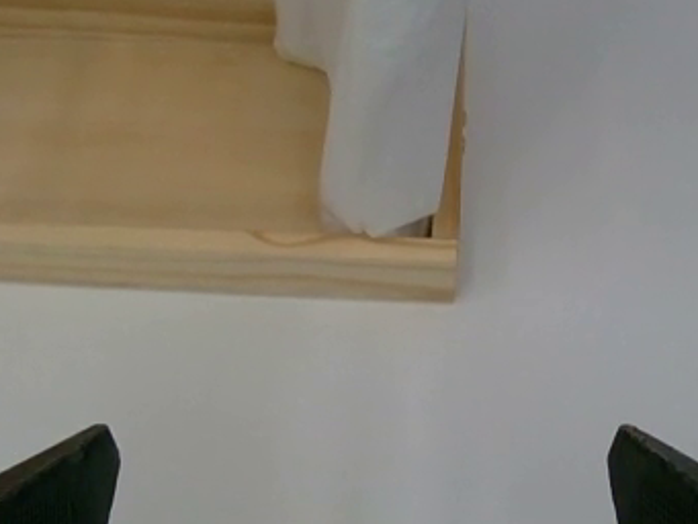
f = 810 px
Prompt: What is the distance between the camera and the spot at (692,252)? Use a full sentence.
Response: From the viewpoint of this photo, the spot at (692,252) is 20.8in away.

Prompt: Depth check: which is nearer the camera, the spot at (377,187) or the spot at (113,377)? Use a full sentence.
Response: Of the spot at (377,187) and the spot at (113,377), the lower depth value goes to the spot at (377,187).

Prompt: Estimate how far from the lens the spot at (342,166) is. Use a full sentence.
Response: The spot at (342,166) has a depth from the camera of 16.4in.

Prompt: Which is the more faraway one, the spot at (504,324) or the spot at (645,29)? Use a full sentence.
Response: Between the spot at (504,324) and the spot at (645,29), the one lying at greater depth is the spot at (645,29).

Prompt: Depth reading at the spot at (678,375)? Use a full sentence.
Response: The distance from the camera to the spot at (678,375) comes out to 19.0in.

